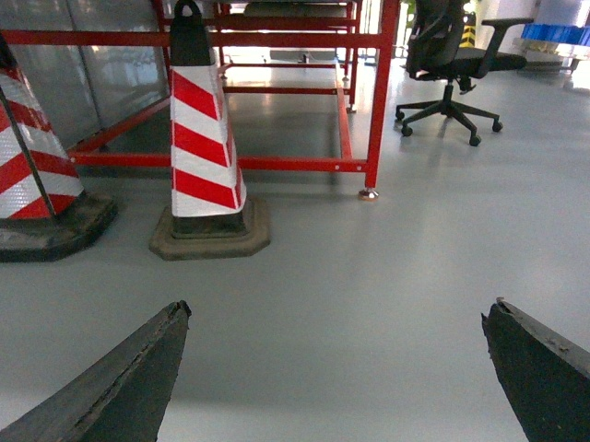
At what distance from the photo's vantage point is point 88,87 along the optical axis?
5.780 feet

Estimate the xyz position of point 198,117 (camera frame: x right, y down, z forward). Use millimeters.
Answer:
(-276, -305, 1000)

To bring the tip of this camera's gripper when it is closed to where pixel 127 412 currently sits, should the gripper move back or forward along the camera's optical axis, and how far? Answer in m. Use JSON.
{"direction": "back", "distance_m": 0.025}

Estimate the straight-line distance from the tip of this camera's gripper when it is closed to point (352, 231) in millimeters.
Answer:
1142

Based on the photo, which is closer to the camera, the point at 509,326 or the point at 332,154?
the point at 509,326

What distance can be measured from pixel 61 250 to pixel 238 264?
52.2 cm

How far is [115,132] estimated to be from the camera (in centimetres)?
173.8

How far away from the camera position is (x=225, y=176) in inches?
42.27

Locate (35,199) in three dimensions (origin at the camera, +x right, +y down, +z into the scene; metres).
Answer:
(-0.767, -0.089, 1.068)

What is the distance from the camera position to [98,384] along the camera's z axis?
71mm

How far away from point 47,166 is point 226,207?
1.757 feet

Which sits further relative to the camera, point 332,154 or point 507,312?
point 332,154

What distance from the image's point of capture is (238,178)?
1.149 m

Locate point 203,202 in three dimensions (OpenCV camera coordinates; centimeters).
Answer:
(-28.7, -8.2, 109.4)

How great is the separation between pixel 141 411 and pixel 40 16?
6.324 feet

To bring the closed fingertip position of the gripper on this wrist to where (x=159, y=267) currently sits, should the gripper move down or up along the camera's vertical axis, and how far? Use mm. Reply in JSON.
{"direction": "down", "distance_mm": 86}

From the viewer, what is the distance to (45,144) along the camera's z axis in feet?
3.562

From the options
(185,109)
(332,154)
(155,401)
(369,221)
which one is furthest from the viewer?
(332,154)

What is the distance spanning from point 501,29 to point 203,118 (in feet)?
5.184

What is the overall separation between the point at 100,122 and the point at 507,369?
6.997 feet

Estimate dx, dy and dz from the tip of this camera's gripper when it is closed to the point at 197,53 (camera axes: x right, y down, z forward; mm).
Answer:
(-271, -472, 838)

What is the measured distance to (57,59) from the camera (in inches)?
61.49

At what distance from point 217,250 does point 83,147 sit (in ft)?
2.882

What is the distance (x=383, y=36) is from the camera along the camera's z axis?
1.115 metres

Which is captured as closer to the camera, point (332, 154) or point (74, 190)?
point (74, 190)

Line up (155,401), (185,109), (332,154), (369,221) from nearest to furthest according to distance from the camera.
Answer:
(155,401) → (185,109) → (369,221) → (332,154)

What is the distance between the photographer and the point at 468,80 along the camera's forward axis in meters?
2.086
